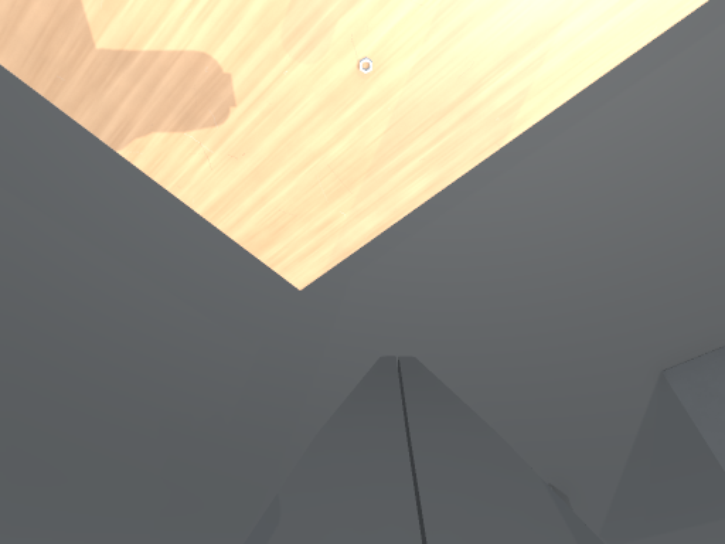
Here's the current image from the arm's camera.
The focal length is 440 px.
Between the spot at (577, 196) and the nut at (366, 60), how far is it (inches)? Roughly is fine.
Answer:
~37 in
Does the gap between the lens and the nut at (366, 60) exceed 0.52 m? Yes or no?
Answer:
no
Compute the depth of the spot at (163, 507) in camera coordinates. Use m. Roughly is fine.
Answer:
~2.33 m
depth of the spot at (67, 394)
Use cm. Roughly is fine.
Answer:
~167 cm
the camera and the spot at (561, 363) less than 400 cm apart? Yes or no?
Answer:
yes
